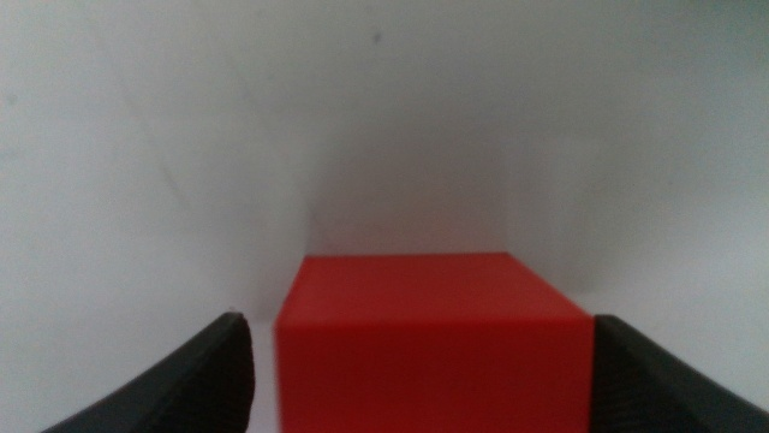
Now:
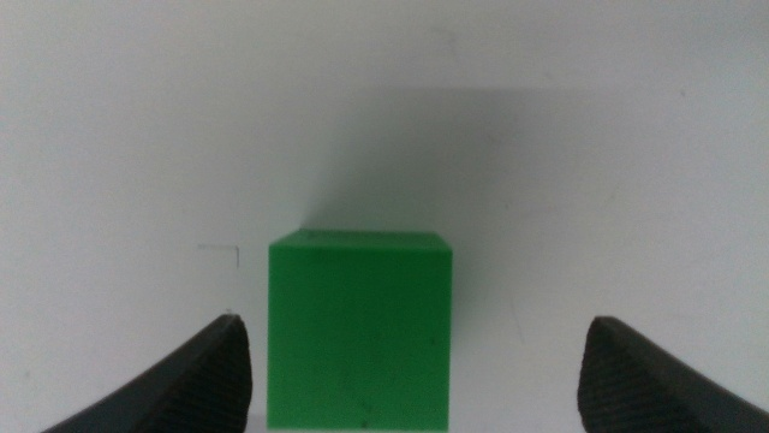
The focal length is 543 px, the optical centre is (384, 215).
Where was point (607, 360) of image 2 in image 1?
on the gripper
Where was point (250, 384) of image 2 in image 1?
on the gripper
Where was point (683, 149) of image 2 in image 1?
out of view
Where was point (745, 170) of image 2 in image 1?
out of view
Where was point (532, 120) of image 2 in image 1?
out of view
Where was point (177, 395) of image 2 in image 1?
on the gripper
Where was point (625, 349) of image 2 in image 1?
on the gripper
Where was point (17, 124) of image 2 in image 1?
out of view
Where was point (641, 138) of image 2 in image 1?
out of view
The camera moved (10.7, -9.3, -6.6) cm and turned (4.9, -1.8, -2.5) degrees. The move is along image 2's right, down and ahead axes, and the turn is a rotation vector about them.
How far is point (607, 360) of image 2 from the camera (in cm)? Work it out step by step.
Same point in image 1: it moves with the camera, so can't triangulate
Depth ≈ 10.5 cm
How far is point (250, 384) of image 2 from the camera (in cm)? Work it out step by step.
Same point in image 1: it moves with the camera, so can't triangulate
Depth ≈ 12.1 cm
